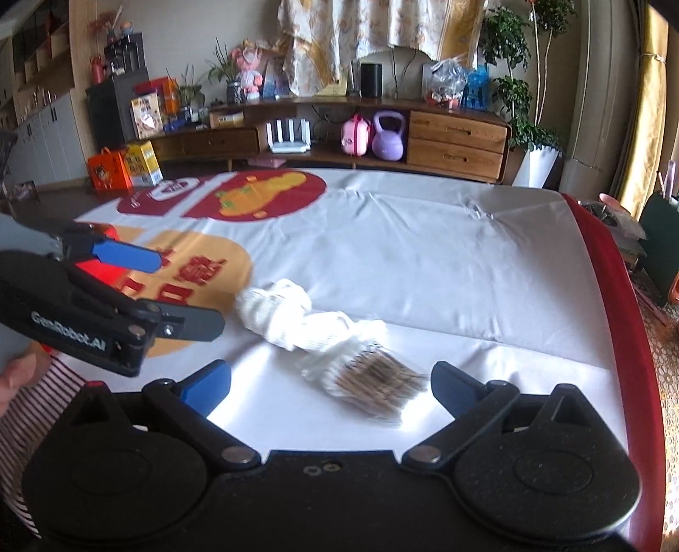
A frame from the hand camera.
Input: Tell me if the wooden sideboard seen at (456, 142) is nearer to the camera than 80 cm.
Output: No.
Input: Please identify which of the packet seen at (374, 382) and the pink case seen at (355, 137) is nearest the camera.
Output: The packet.
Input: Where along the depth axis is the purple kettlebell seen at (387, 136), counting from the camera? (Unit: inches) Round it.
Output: 58 in.
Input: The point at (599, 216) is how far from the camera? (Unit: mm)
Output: 342 mm.
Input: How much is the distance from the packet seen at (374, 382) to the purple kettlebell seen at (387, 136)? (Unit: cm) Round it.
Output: 154 cm.
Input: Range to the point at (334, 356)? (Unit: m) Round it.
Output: 0.24 m.
